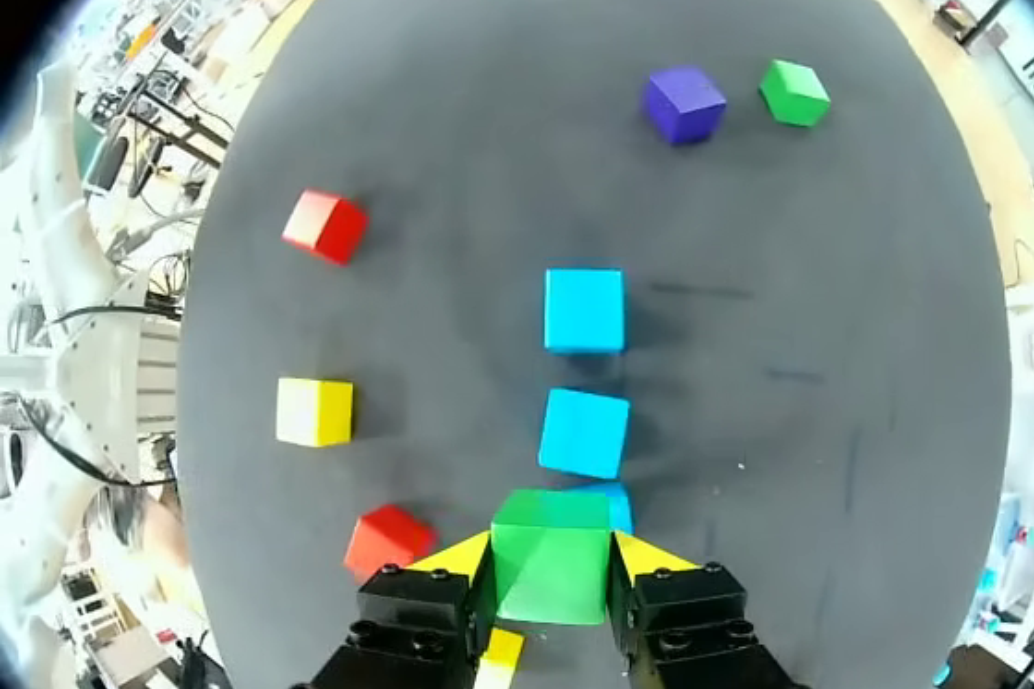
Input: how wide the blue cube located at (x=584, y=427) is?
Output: roughly 0.030 m
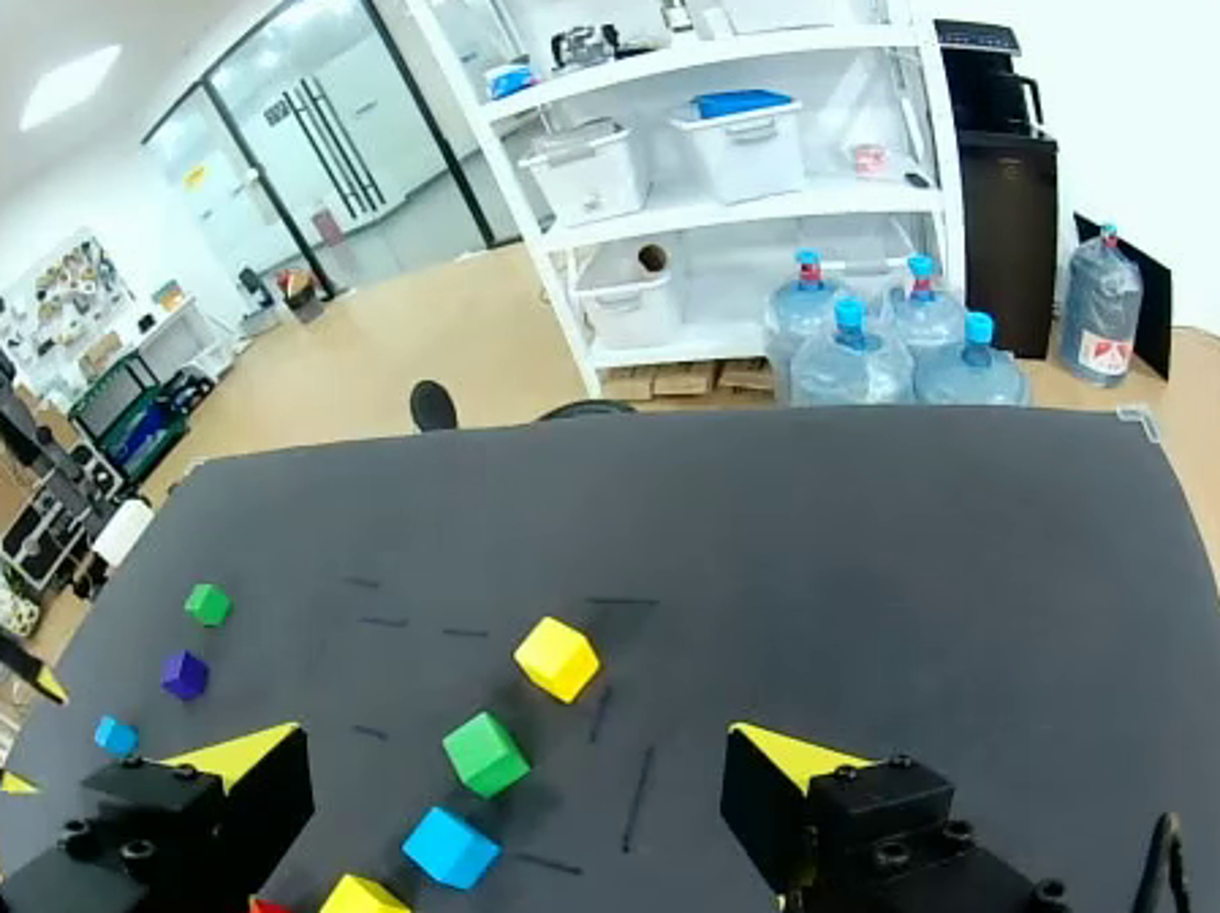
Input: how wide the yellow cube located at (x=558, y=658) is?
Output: roughly 0.042 m
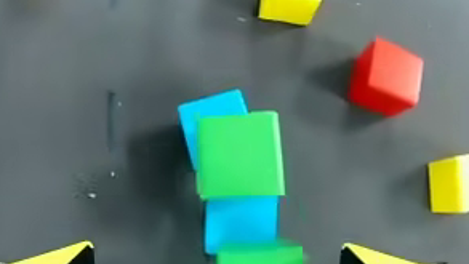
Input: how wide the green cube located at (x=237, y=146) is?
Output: roughly 0.029 m
